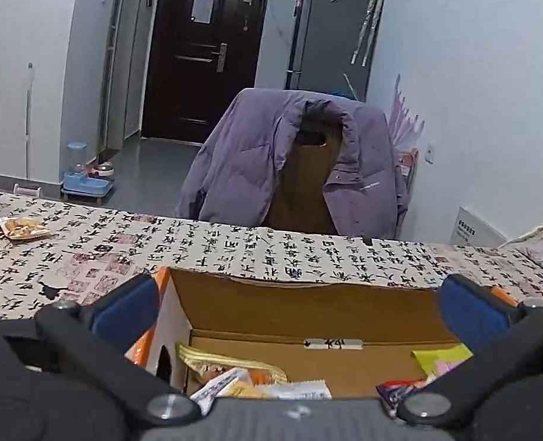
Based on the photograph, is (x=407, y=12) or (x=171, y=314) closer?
(x=171, y=314)

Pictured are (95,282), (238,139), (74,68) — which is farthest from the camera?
(74,68)

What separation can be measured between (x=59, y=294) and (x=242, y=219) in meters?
0.807

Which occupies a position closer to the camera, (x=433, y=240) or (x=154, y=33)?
(x=433, y=240)

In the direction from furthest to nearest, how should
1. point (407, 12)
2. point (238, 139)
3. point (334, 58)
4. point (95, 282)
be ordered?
point (334, 58)
point (407, 12)
point (238, 139)
point (95, 282)

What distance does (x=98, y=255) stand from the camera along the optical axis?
51.9cm

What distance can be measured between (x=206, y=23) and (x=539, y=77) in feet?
12.884

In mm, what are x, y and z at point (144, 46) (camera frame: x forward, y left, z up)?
(4263, 1361, 1796)

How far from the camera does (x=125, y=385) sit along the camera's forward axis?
6.8 centimetres

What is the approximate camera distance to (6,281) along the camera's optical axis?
0.415m

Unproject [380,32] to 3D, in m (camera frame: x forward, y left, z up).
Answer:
(2.793, -0.748, 1.290)

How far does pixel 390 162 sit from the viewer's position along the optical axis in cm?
123.8

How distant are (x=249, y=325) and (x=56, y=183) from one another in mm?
2602

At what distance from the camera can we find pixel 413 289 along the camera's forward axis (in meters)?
0.404

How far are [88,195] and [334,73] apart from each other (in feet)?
6.130

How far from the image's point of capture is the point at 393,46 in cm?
252.0

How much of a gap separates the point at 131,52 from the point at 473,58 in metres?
3.314

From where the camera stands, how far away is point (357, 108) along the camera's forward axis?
3.897 feet

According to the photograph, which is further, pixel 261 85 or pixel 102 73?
pixel 261 85

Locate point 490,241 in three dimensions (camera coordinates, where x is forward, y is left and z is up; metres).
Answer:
(1.344, -0.725, -0.083)

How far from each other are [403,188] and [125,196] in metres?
2.085

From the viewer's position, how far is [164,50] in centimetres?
438.9

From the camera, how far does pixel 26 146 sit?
8.185 ft
